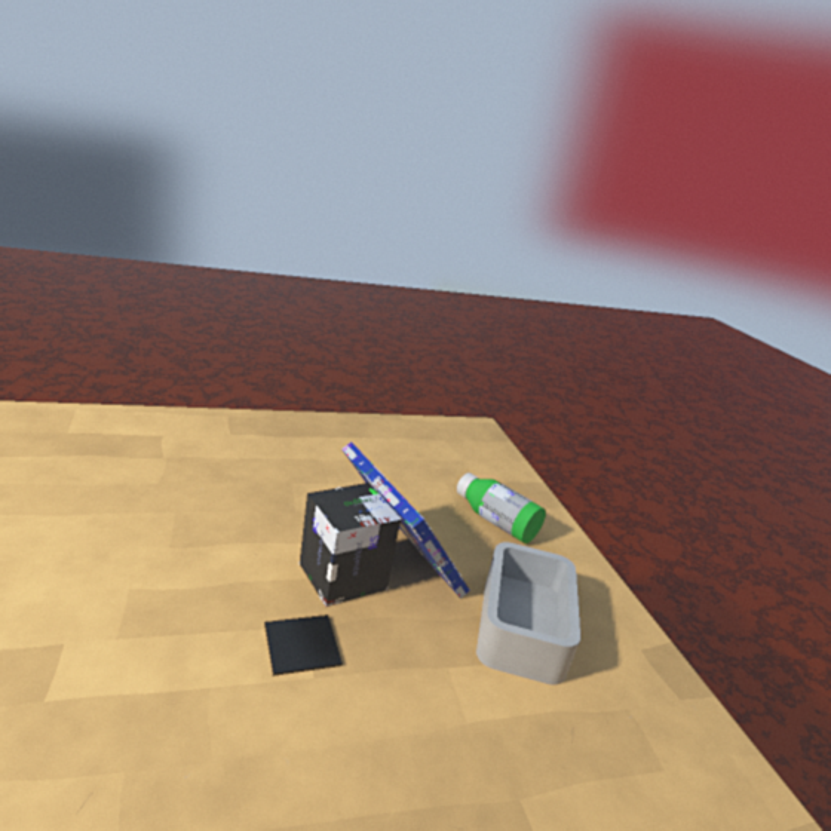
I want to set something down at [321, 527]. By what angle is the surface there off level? around 89°
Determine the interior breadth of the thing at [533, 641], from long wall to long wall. around 0.065 m
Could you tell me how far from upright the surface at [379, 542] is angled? around 0°
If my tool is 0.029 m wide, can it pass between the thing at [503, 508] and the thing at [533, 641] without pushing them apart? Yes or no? yes
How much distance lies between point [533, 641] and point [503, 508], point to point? around 0.210 m
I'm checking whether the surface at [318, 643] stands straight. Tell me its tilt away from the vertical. around 90°
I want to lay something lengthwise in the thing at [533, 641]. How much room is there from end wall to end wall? around 0.112 m
